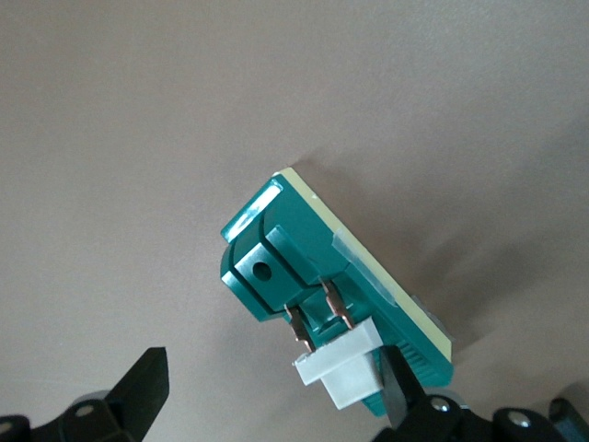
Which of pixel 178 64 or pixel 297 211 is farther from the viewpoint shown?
pixel 178 64

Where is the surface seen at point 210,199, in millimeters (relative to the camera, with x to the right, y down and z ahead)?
(-49, -13, 202)

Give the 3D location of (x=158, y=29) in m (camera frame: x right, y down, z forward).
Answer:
(-0.072, -0.101, 0.185)

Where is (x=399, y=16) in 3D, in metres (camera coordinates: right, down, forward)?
(0.042, -0.085, 0.145)

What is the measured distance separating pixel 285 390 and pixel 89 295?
0.161m

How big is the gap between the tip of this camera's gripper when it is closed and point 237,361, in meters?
0.077

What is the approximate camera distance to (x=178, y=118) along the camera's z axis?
0.640 feet

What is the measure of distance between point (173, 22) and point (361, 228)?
14.2 cm

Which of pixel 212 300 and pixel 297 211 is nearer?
pixel 297 211

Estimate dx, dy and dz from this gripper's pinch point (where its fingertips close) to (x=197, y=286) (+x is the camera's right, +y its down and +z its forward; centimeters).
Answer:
(-5.2, -1.9, 6.0)

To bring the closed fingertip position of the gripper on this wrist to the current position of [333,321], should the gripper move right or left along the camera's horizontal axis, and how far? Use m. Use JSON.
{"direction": "right", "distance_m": 0.027}

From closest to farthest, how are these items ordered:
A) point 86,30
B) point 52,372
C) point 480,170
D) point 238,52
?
point 480,170 < point 238,52 < point 86,30 < point 52,372

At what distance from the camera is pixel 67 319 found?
0.918ft

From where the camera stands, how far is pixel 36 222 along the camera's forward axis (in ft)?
0.855

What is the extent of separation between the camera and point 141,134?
206 millimetres

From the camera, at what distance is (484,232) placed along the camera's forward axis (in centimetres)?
15.7

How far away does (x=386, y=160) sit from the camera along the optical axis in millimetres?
163

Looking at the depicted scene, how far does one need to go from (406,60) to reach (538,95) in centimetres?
5.3

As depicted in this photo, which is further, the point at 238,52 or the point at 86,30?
the point at 86,30

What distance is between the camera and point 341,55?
0.157 m

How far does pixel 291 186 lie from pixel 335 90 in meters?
0.048

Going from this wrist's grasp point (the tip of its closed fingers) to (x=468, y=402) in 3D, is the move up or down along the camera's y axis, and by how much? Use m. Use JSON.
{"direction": "down", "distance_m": 0.033}

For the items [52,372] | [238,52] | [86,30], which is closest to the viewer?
[238,52]

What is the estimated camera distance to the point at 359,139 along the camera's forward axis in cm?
16.4

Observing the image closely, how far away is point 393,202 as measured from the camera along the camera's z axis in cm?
16.7

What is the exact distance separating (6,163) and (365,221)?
259mm

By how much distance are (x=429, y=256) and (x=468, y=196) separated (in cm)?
3.3
